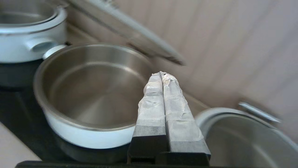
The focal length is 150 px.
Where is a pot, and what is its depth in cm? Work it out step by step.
Location: (93, 93)
Edge pixels: (67, 155), (104, 44)
Span in pixels = sqrt((104 - 67)^2 + (155 - 44)^2) = 117 px
Real span: about 34.3 cm
Depth = focal length * real span / span in pixels = 150 * 34.3 / 117 = 44.0 cm
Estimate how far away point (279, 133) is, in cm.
38.6
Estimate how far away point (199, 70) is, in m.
0.497
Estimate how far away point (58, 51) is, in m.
0.417
